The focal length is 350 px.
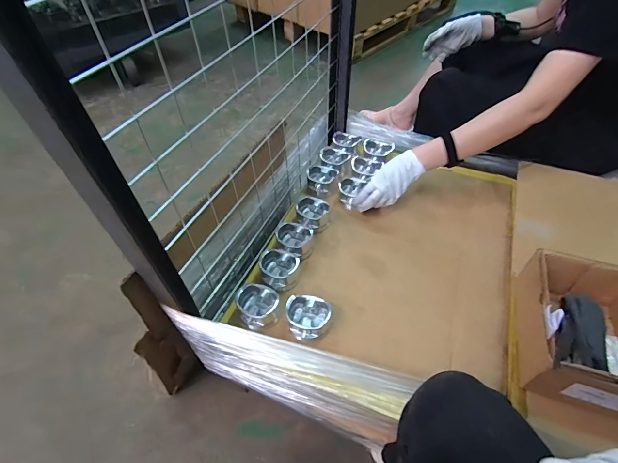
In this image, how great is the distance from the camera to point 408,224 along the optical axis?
0.792 meters

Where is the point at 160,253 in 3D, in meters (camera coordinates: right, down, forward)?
(-0.179, 0.026, 0.418)

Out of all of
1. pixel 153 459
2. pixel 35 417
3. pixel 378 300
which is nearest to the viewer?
pixel 378 300

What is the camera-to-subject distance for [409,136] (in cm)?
92.7

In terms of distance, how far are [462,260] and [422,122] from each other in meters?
0.425

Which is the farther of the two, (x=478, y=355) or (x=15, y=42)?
(x=478, y=355)

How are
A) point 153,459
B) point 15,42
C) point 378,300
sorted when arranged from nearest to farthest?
point 15,42
point 378,300
point 153,459

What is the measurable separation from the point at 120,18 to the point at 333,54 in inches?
54.66

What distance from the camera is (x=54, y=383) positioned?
2.882 feet

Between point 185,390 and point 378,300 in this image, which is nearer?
point 378,300

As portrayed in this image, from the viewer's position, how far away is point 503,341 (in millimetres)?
589

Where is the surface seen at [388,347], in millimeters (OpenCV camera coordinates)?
(138, 202, 610)

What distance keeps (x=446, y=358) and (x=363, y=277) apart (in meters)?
0.203

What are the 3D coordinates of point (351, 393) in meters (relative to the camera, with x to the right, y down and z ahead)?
(0.064, 0.242, 0.520)

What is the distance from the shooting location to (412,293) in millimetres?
673

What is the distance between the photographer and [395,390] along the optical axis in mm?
472

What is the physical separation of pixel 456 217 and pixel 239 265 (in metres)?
0.502

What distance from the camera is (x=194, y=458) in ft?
2.395

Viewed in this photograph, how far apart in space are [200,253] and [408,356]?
39.1 centimetres

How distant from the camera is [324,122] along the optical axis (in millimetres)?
898

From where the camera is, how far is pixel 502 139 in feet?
2.443

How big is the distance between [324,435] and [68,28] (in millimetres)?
1877

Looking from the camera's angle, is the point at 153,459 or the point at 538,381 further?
the point at 153,459
